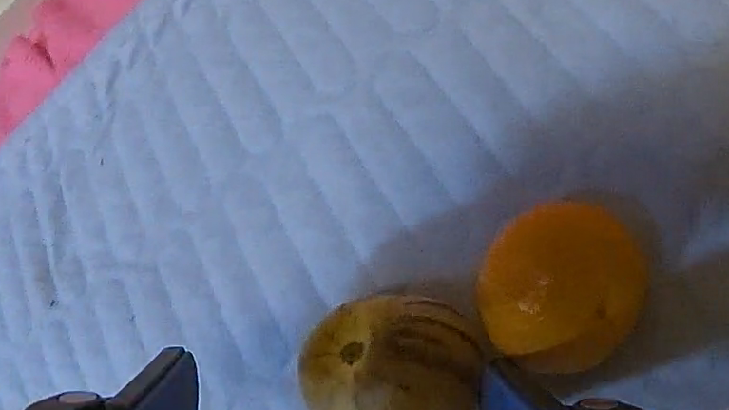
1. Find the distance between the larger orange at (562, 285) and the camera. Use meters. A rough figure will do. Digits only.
0.15
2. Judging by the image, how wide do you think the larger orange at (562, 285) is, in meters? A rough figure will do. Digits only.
0.04
